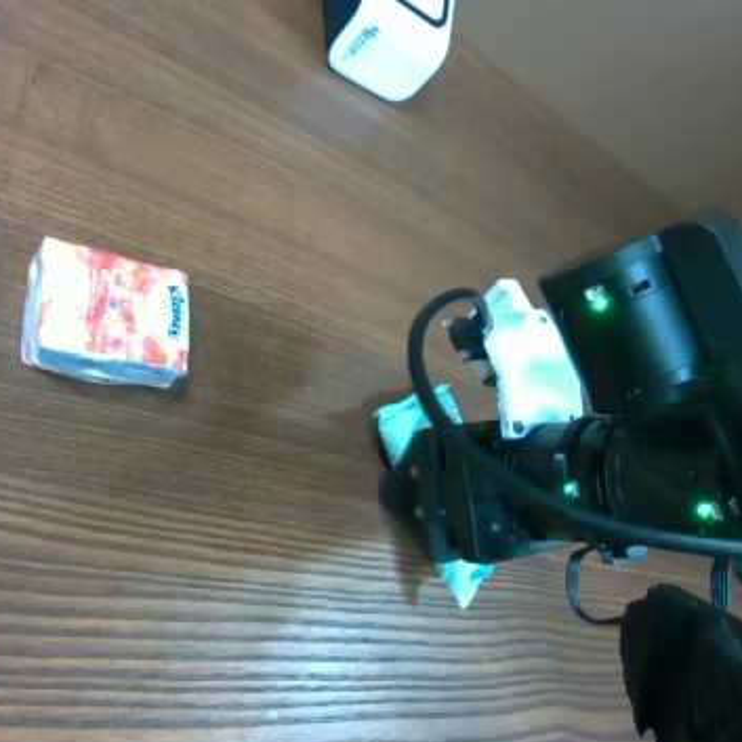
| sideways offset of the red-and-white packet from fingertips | left by 92 mm |
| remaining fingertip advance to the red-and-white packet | 219 mm |
